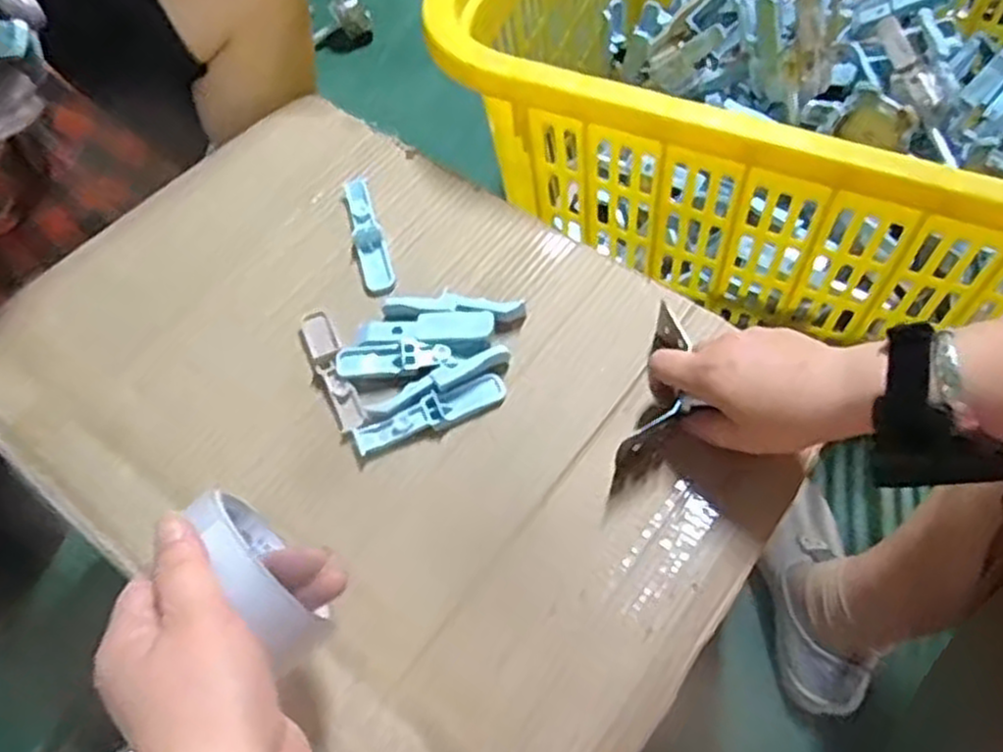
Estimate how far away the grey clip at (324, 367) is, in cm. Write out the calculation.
Opposite edges: (309, 315), (351, 435)
Real size ≈ 8.6 cm
Apparent size = sqrt((351 - 309)^2 + (435 - 315)^2) = 127 px
Focal length ≈ 770 px
Distance from the camera = focal length * real size / apparent size = 770 * 8.6 / 127 = 52.1 cm
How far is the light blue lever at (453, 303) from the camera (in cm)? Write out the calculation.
Opposite edges: (383, 302), (526, 318)
Real size ≈ 10.0 cm
Apparent size = sqrt((526 - 383)^2 + (318 - 302)^2) = 144 px
Distance from the camera = focal length * real size / apparent size = 770 * 10.0 / 144 = 53.5 cm
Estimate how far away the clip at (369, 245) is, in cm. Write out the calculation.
Opposite edges: (352, 179), (382, 297)
Real size ≈ 9.2 cm
Apparent size = sqrt((382 - 352)^2 + (297 - 179)^2) = 122 px
Distance from the camera = focal length * real size / apparent size = 770 * 9.2 / 122 = 58.1 cm
